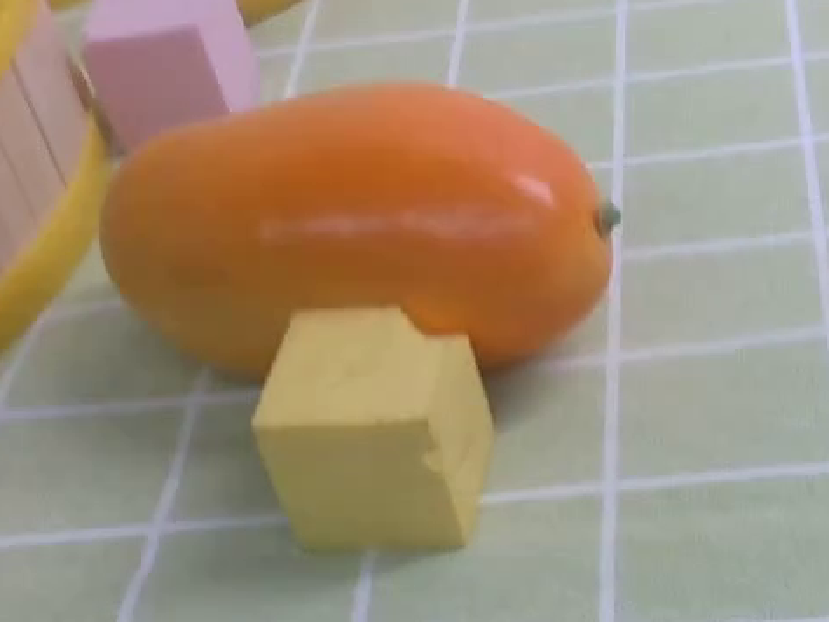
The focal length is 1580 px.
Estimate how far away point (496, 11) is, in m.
0.480
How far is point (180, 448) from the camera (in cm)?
36.0
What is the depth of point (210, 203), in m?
0.344
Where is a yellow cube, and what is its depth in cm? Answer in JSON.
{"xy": [372, 418], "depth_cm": 30.6}
